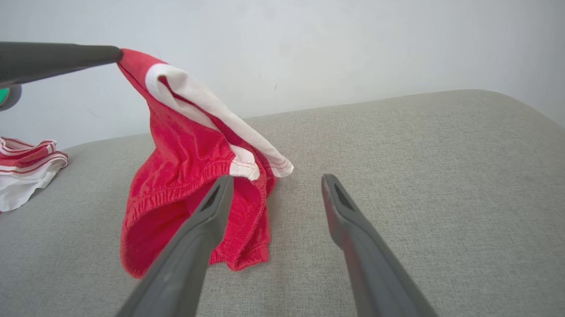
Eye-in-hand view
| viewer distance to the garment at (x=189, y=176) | 18.0 cm. |
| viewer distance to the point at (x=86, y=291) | 21.2 cm. |
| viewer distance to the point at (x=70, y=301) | 20.7 cm. |
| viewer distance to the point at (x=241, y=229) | 18.7 cm. |
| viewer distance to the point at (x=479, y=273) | 16.2 cm. |
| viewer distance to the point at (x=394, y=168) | 25.4 cm. |
